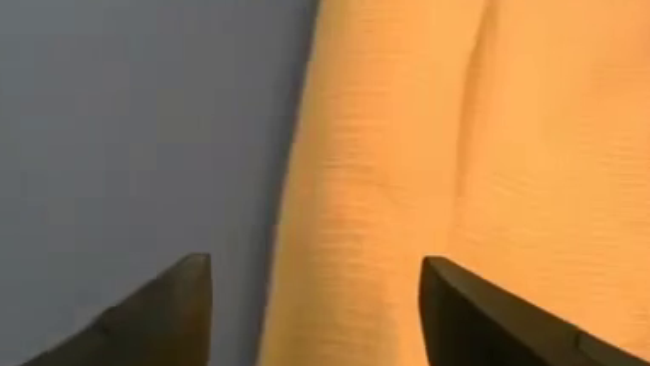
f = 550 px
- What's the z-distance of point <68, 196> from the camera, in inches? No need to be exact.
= 6
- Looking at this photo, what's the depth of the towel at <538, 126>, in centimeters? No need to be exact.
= 20
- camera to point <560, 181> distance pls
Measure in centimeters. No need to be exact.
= 20
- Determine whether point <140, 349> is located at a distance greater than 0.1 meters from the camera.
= No
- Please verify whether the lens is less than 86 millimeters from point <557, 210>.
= No
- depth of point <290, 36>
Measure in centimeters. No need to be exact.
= 19
